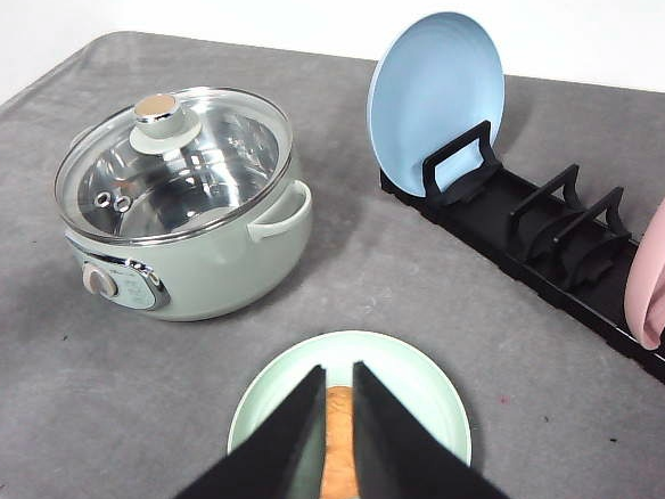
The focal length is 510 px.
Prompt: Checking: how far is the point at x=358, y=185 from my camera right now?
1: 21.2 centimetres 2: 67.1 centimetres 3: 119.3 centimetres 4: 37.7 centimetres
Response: 2

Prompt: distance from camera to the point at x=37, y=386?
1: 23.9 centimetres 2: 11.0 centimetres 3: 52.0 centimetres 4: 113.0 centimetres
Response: 3

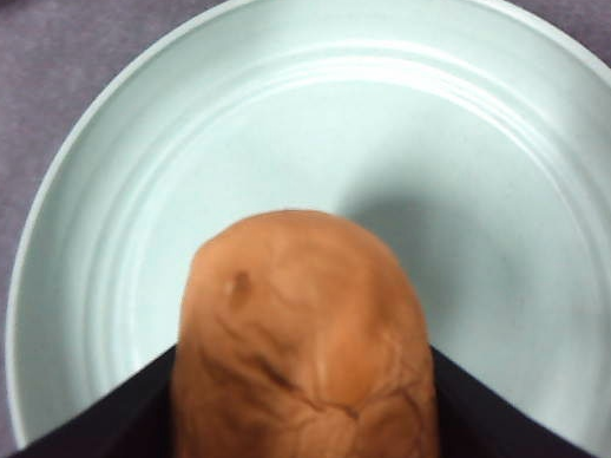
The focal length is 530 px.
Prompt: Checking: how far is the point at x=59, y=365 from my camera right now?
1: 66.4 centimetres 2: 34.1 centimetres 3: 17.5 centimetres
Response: 3

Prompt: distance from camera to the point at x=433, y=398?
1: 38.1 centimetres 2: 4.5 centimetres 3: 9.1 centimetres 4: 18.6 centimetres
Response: 3

